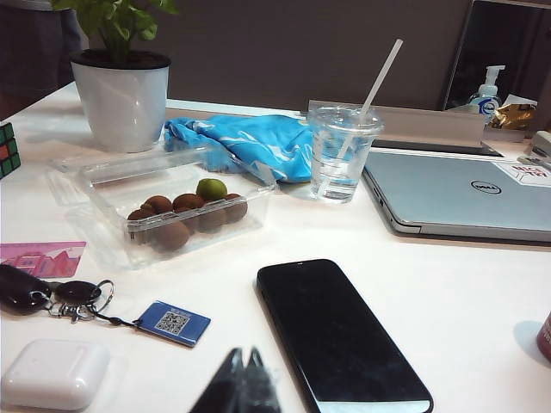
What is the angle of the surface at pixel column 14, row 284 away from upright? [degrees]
82 deg

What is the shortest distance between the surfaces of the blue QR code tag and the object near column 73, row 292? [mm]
43 millimetres

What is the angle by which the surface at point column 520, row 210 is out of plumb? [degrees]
90 deg

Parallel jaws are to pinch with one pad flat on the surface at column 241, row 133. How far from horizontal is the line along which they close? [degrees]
87 deg

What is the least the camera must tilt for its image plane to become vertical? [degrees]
29 deg

